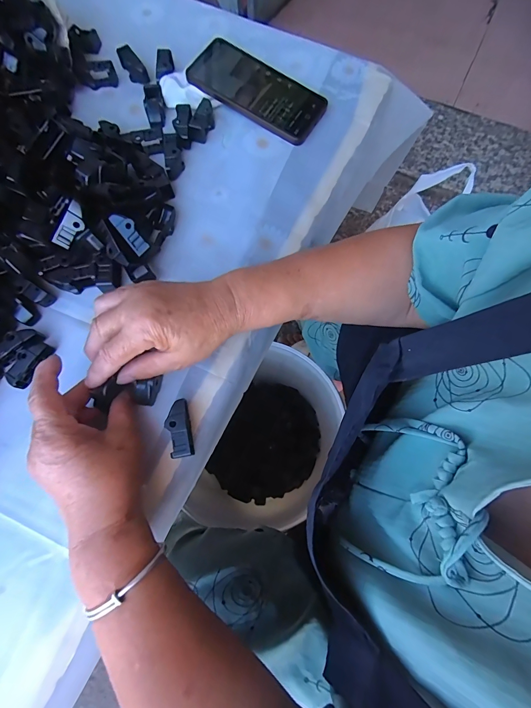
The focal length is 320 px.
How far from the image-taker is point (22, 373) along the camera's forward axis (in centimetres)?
29.9

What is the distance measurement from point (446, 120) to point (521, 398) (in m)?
1.210

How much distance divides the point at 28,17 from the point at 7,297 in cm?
35.0

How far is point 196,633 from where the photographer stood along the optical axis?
214 millimetres

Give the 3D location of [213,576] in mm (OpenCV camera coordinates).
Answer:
(-51, 218, 317)

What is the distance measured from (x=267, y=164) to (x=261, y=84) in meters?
0.115

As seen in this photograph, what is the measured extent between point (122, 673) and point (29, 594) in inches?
4.68

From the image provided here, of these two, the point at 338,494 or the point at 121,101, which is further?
the point at 121,101

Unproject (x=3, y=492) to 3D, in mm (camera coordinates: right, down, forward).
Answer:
(-228, 121, 283)

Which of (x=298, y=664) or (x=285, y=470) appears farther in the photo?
(x=285, y=470)

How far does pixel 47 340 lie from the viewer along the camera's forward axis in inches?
12.63

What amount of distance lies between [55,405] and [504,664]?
29.2 cm

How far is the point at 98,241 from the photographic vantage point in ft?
1.029

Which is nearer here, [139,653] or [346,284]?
[139,653]

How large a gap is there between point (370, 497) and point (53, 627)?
0.871 ft

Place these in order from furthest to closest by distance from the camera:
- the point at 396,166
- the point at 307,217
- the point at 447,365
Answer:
the point at 396,166
the point at 307,217
the point at 447,365

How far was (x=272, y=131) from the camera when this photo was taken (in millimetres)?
394

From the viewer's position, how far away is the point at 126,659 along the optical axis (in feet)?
0.646

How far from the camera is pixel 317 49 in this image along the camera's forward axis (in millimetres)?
444

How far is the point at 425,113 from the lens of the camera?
1.547 ft

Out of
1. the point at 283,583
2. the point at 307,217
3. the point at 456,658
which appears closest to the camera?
the point at 456,658

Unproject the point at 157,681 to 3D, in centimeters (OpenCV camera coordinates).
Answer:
(-6.3, 19.3, 19.1)

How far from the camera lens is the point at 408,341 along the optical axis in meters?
0.212
